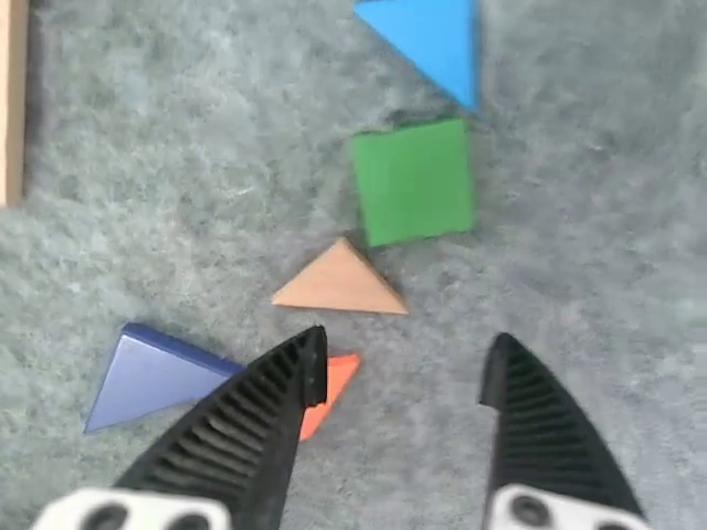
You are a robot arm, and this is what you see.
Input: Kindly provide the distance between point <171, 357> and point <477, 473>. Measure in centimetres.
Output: Estimated: 13.4 cm.
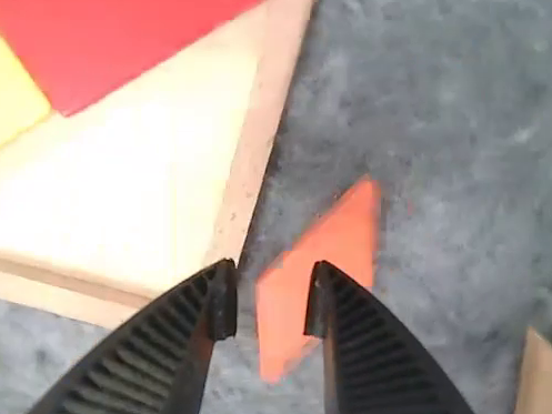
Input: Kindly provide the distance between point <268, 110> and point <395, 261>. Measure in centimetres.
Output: Estimated: 6.6 cm.
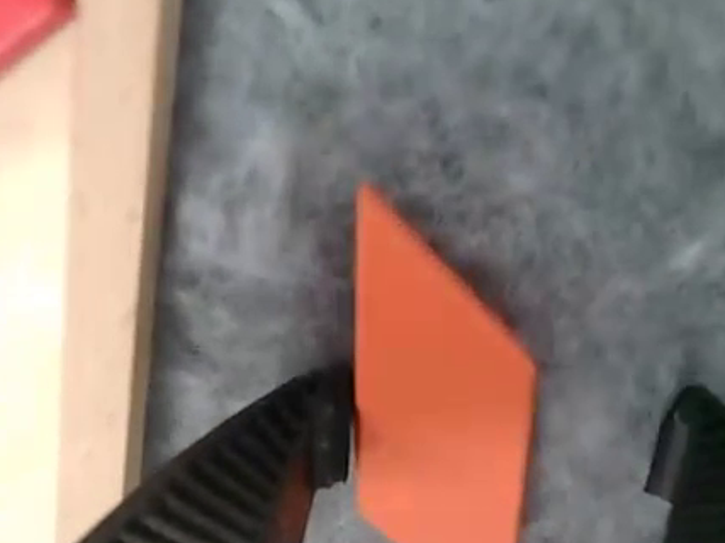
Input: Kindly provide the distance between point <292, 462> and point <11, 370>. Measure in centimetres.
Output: Estimated: 4.9 cm.
